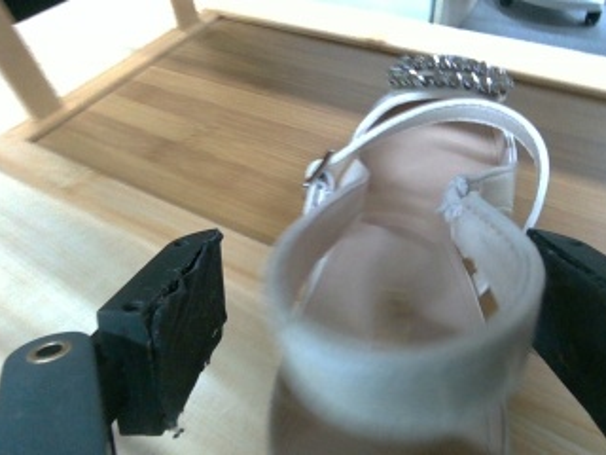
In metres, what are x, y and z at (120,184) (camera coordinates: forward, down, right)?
(0.225, -0.022, -0.096)

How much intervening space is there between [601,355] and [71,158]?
269 mm

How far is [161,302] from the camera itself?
0.069 metres

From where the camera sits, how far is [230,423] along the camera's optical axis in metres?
0.149

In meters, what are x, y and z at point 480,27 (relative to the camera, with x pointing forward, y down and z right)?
(1.491, -0.751, 0.665)

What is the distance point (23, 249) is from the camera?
21.5 cm

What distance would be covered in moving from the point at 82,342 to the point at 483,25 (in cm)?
177.9

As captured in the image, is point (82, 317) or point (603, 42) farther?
point (603, 42)

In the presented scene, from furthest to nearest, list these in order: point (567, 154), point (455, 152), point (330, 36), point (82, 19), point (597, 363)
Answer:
point (82, 19) → point (330, 36) → point (567, 154) → point (455, 152) → point (597, 363)

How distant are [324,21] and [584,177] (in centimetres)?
22.7

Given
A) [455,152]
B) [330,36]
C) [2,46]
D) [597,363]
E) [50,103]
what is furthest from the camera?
[330,36]

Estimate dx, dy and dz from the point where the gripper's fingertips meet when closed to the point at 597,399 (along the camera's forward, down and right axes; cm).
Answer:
(-4.3, 2.4, 3.4)

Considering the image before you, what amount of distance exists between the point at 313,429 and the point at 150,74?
268 mm

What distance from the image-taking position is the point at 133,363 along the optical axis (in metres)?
0.066

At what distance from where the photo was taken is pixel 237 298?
0.601 feet

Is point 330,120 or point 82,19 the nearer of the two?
point 330,120

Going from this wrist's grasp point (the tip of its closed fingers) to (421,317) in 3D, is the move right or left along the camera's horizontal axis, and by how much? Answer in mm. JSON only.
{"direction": "right", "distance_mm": 28}

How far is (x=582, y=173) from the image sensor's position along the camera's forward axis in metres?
0.202

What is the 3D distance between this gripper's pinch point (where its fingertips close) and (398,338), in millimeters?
55

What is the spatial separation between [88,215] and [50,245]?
0.023m

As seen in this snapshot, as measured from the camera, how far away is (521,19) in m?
1.502

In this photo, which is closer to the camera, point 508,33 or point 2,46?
point 2,46

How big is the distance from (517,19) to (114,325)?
1.856m

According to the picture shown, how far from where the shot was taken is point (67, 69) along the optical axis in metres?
0.337

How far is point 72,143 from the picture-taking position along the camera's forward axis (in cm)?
26.0

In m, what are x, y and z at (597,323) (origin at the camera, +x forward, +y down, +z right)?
(0.067, 0.017, 0.051)

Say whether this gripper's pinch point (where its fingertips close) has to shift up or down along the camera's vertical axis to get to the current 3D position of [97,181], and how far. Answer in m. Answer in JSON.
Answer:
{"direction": "up", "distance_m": 0.031}
